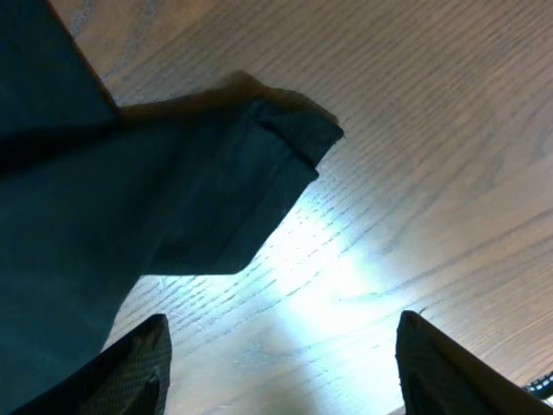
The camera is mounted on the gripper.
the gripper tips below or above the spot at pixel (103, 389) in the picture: above
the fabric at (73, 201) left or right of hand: left
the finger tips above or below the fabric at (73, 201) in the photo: below
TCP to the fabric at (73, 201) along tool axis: 100mm
